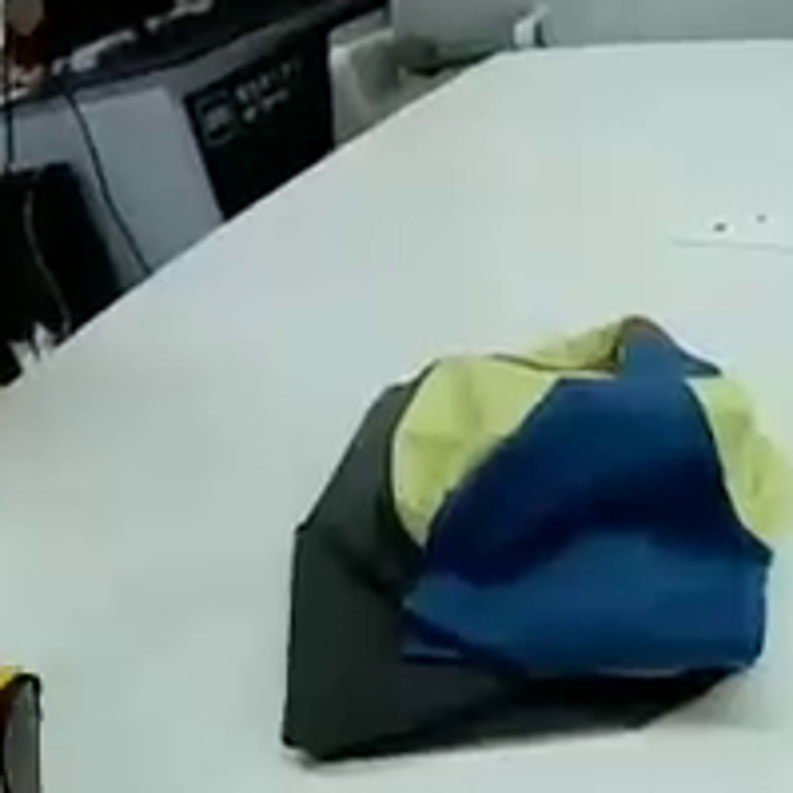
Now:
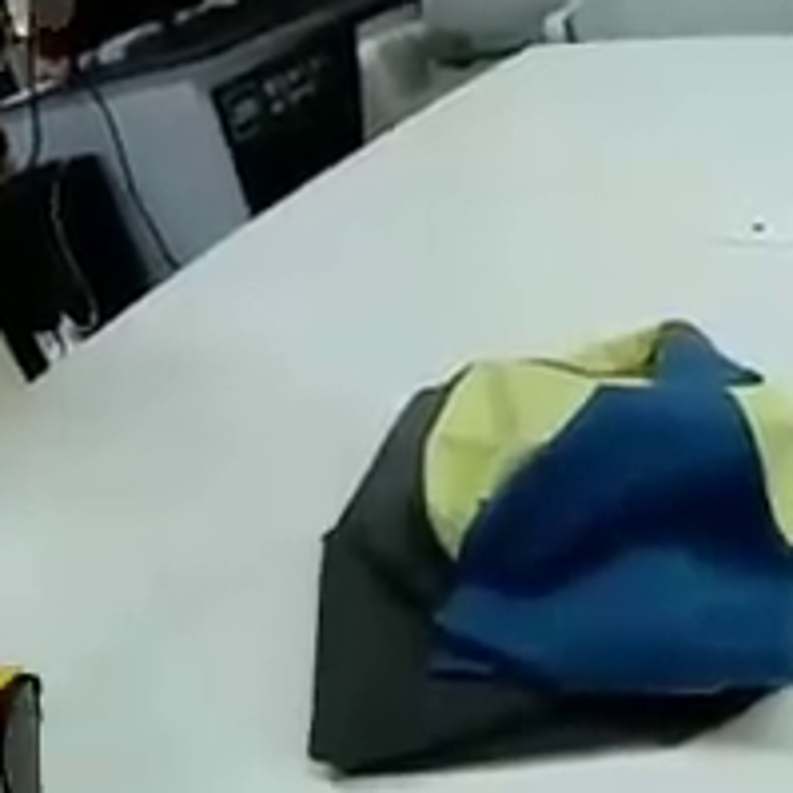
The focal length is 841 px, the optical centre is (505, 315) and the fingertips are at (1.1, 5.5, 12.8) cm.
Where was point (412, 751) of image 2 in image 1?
[384, 735]
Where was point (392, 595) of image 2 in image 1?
[362, 584]
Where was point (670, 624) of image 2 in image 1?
[632, 608]
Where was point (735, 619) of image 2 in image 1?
[694, 603]
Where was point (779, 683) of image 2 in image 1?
[738, 664]
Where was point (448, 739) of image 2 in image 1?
[419, 723]
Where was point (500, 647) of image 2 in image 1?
[468, 633]
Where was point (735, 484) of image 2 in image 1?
[693, 472]
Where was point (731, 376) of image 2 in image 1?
[689, 368]
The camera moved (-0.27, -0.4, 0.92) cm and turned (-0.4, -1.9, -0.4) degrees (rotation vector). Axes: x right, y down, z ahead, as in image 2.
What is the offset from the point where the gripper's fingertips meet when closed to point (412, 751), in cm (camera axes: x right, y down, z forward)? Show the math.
Match in image 1: (384, 735)
Lens distortion: too large to triangulate
Depth ≈ 26.2 cm
Right of the camera ≈ -3.2 cm
Down from the camera ≈ 15.1 cm
Offset = (right, down, depth) − fingertips = (-3.2, 15.1, 26.2) − (1.1, 5.5, 12.8) = (-4.3, 9.6, 13.4) cm
Between the fingers? no
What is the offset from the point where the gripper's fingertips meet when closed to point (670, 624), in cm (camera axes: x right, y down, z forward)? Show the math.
Match in image 1: (632, 608)
Lens distortion: too large to triangulate
Depth ≈ 26.1 cm
Right of the camera ≈ 5.4 cm
Down from the camera ≈ 10.2 cm
Offset = (right, down, depth) − fingertips = (5.4, 10.2, 26.1) − (1.1, 5.5, 12.8) = (4.3, 4.7, 13.3) cm
Between the fingers? no
